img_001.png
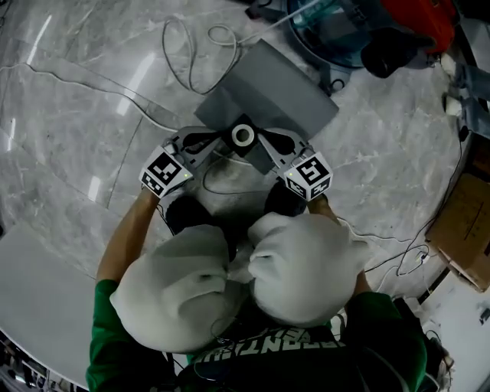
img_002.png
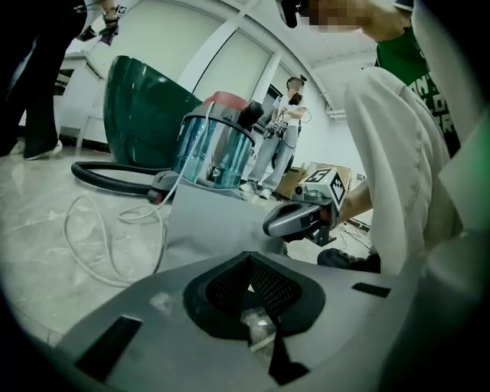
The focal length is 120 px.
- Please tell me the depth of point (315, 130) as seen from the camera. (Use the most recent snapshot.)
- 2.2 m.
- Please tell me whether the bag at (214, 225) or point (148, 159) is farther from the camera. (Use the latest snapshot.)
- Point (148, 159).
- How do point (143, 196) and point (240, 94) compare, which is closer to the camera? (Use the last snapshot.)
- Point (143, 196).
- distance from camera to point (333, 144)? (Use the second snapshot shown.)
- 2.4 m.
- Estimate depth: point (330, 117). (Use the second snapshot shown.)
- 2.4 m.
